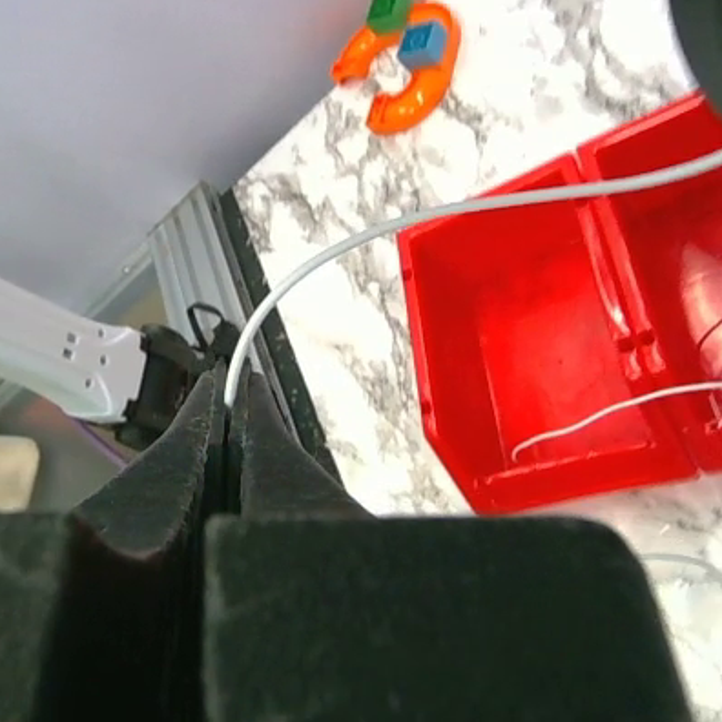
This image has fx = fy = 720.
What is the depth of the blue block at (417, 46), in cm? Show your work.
Actual size ~ 3.7 cm
Opposite edges: (400, 46), (445, 46)
Size in the image = 445 - 400 = 45 px
Distance from the camera = focal length * actual size / size in the image = 720 * 3.7 / 45 = 59.2 cm
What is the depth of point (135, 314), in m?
0.795
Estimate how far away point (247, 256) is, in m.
0.704
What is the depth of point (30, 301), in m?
0.435
